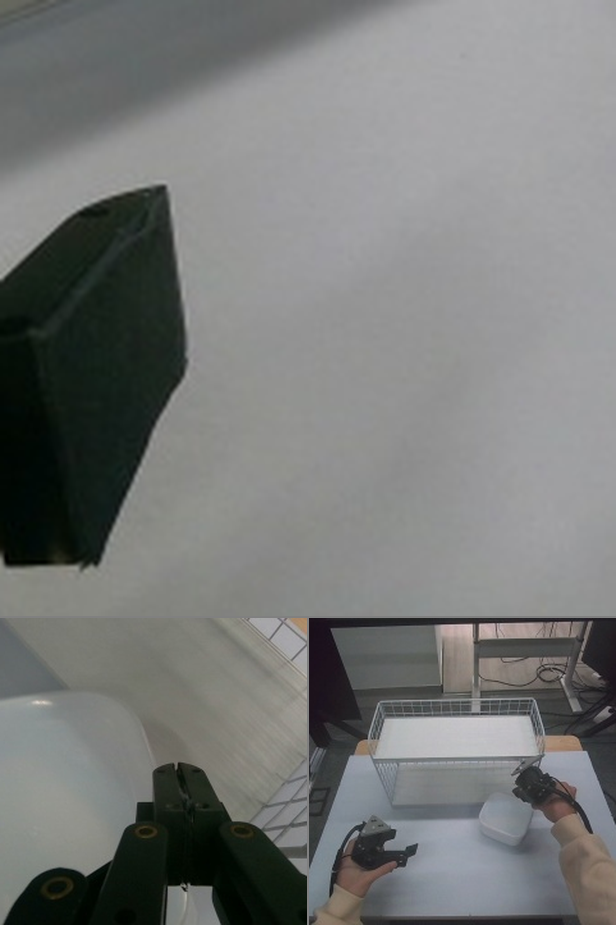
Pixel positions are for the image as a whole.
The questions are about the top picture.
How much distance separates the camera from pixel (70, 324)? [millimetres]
Approximately 79 mm.
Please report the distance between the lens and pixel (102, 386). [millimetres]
Approximately 86 mm.
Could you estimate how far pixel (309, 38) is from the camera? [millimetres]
Approximately 227 mm.
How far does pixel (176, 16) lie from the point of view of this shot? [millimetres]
Approximately 227 mm.
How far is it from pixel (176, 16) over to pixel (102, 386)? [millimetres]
Approximately 169 mm.
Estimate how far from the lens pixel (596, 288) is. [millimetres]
Approximately 198 mm.
